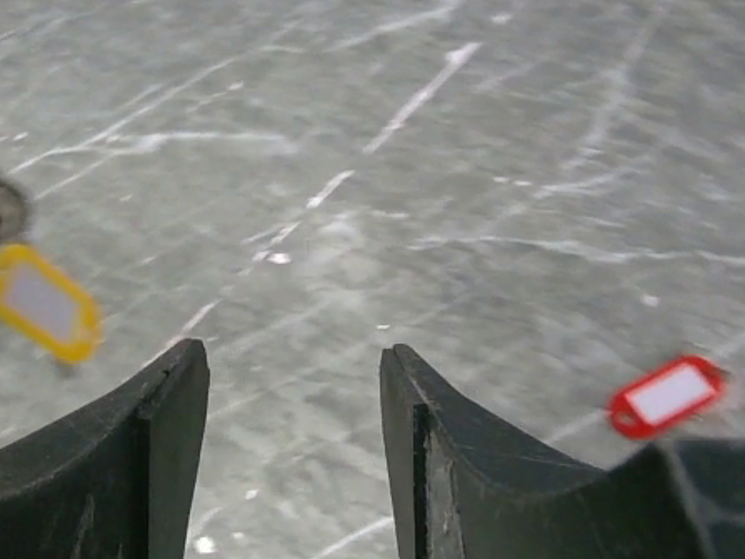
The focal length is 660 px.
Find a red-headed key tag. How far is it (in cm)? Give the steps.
Position in the image: (667, 392)
Edges: (613, 425), (721, 369)
Apparent span = sqrt((721 - 613)^2 + (425 - 369)^2) = 122 px
Actual span: about 5.0 cm
Depth = focal length * actual span / apparent span = 660 * 5.0 / 122 = 27.0 cm
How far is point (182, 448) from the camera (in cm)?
12.6
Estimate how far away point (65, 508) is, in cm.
6.8
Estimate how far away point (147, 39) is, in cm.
44.2
